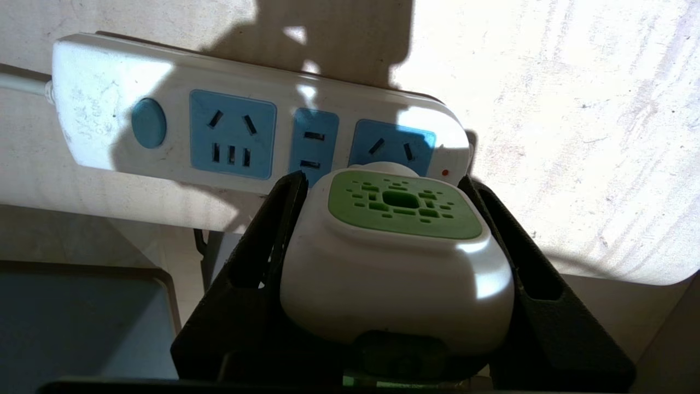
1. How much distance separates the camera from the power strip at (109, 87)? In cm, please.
It's roughly 12.6 centimetres from the lens.
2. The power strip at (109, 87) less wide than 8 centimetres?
yep
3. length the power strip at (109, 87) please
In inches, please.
About 6.2 inches.
